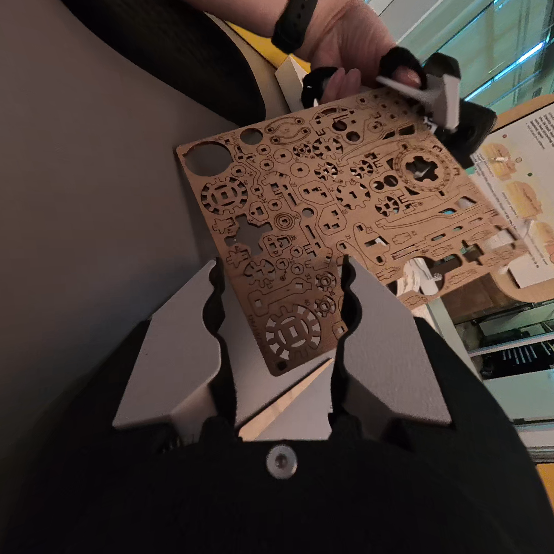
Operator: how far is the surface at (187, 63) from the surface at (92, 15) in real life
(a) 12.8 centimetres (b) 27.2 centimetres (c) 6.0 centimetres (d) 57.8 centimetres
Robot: c
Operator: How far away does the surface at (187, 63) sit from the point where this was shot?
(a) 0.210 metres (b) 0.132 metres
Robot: a
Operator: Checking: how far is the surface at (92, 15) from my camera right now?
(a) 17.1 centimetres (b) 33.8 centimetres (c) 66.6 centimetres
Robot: a
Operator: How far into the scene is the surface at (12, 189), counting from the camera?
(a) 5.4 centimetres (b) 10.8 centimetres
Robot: b
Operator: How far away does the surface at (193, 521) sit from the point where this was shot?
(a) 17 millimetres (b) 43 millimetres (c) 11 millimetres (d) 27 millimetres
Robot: b
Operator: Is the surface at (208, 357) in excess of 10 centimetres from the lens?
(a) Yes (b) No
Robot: b
